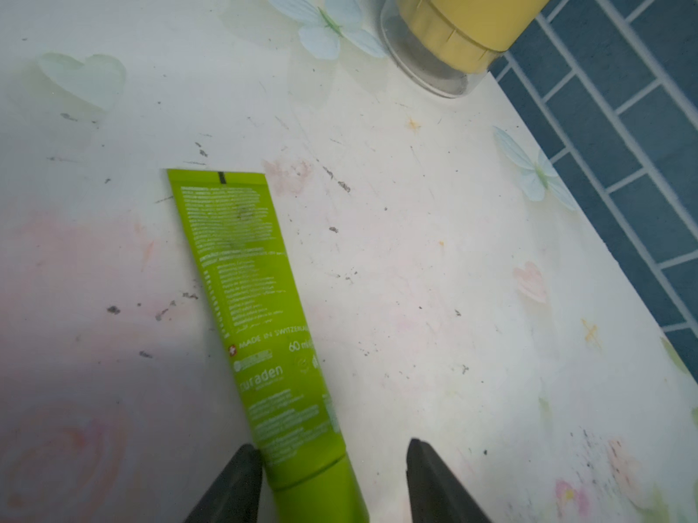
**Can you measure the point at (185, 437) to the point at (415, 441)? In inches, please. Round it. Format: JSON**
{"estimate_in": 3}

**Range to the point at (185, 437)? In inches, please. Round it. Format: JSON**
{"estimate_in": 4}

**Tell me how far into the scene the point at (387, 213) sits, measured from the camera. In inches, please. Round it. Format: JSON**
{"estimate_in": 8}

**I need to know if the point at (412, 399) is closer than 10 inches to the camera. Format: JSON**
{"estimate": true}

**How far does the point at (278, 363) sit from the point at (387, 213)? In inches, please. Round it. Format: JSON**
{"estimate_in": 5}

**How far is the point at (230, 330) from me, looking through this camera? In inches, please. Round it. Format: JSON**
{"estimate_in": 4}

**How far away from the viewer does the point at (41, 277) sit? In inches, please. Round it. Format: JSON**
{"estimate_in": 4}

